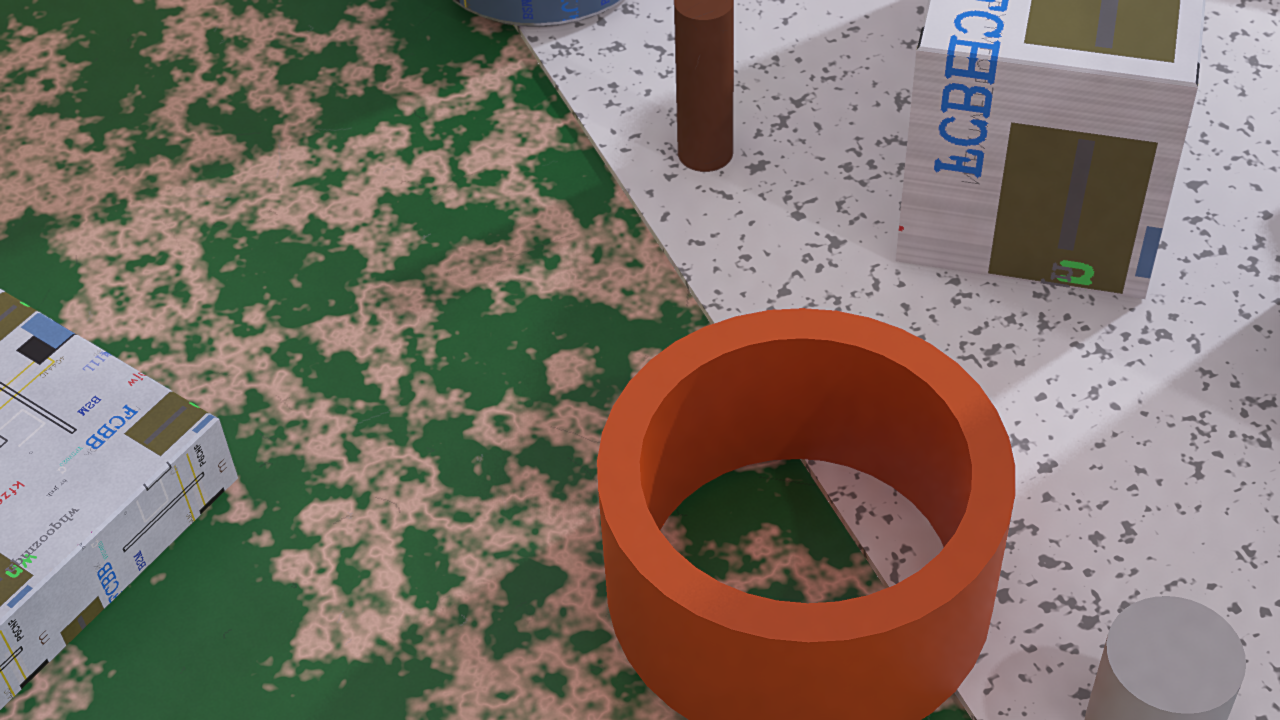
Determine the distance from the cylinder at column 704, row 82 to the spot at pixel column 970, row 194. Give it in centimeters. Digits only.
8.3
Determine the distance from the spot at pixel column 79, row 481 to the spot at pixel column 1073, row 711. Give it in centimeters. Digits only.
24.7
Determine the distance from the spot at pixel column 881, row 715 to the spot at pixel column 744, row 575. Give it in centimeters. Digits only.
5.9
Determine the distance from the spot at pixel column 787, row 628 to the spot at pixel column 780, row 586. Give it in centimeters. Digits only.
6.7
